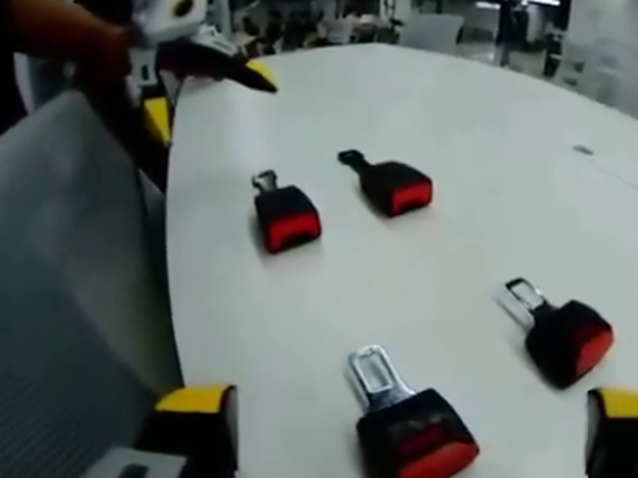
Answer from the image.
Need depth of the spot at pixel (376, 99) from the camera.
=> It's roughly 646 mm from the lens.
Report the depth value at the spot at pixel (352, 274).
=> Roughly 251 mm.
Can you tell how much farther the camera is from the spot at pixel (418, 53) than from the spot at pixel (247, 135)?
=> By about 735 mm.
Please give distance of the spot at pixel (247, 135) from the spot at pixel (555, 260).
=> It's about 483 mm.
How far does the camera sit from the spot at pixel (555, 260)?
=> Looks like 230 mm.
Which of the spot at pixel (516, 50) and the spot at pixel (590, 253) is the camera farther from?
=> The spot at pixel (516, 50).
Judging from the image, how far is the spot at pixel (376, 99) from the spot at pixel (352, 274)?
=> 516 mm
